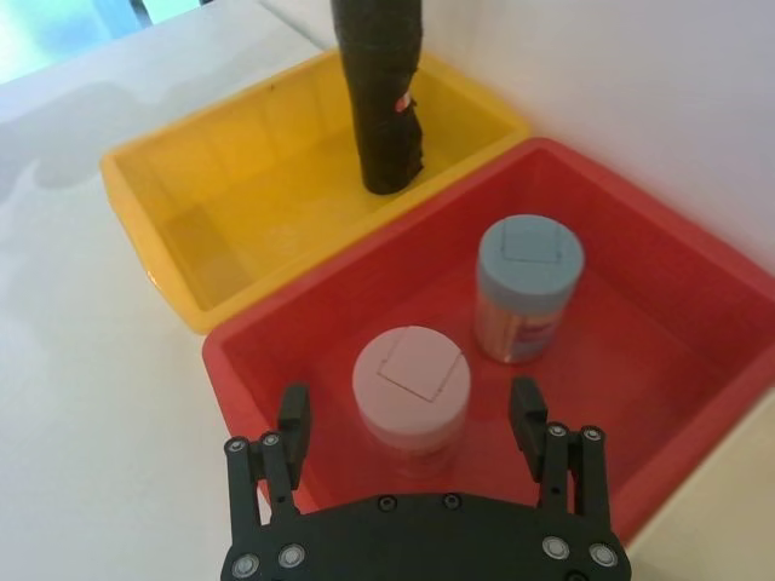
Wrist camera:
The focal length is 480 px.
width check, the pink-lidded jar at (412, 381) vs 99 mm: is it wider
Write 1 for yes and 0 for no. 0
Tell me how far into the scene the pink-lidded jar at (412, 381) sits, measured from the camera. I need it in mm. Digits only. 200
